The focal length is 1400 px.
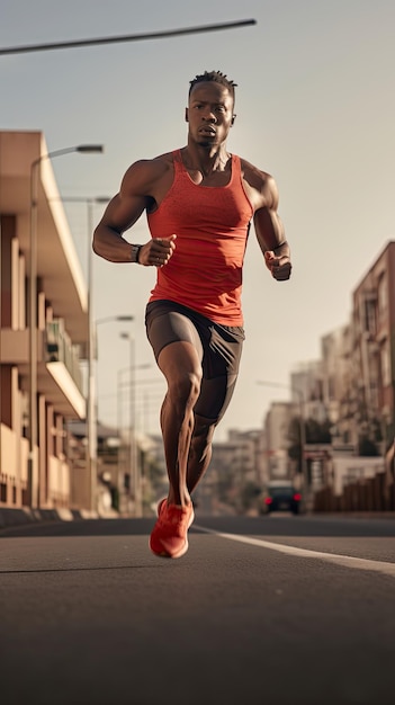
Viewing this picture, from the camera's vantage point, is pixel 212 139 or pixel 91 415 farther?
pixel 91 415

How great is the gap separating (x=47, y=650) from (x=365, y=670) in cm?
88

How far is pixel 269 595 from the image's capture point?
5.13 meters

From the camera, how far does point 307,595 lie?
511 centimetres

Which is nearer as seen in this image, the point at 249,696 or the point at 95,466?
the point at 249,696

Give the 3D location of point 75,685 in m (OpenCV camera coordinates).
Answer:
(-0.27, 0.73, 3.08)

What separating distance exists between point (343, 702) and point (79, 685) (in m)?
0.61

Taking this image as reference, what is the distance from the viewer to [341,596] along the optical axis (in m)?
5.03

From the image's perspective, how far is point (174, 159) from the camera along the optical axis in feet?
26.2

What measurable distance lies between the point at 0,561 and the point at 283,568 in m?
2.29

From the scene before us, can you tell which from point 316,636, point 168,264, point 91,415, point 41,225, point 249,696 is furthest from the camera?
point 91,415

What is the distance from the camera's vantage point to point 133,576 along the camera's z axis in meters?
6.45

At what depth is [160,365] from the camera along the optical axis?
7395mm

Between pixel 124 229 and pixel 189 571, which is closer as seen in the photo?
pixel 189 571

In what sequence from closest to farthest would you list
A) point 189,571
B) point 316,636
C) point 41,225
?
point 316,636 < point 189,571 < point 41,225

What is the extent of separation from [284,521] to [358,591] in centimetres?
2068

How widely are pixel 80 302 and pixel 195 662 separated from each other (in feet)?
197

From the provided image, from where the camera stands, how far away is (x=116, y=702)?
2865mm

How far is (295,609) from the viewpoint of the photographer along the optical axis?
15.0ft

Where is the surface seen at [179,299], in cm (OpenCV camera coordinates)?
(-10, -30, 773)

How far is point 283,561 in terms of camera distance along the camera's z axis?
24.9 feet

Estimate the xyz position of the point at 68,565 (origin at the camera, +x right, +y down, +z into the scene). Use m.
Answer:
(-0.71, 1.17, 7.71)

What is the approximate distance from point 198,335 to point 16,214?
38.0m
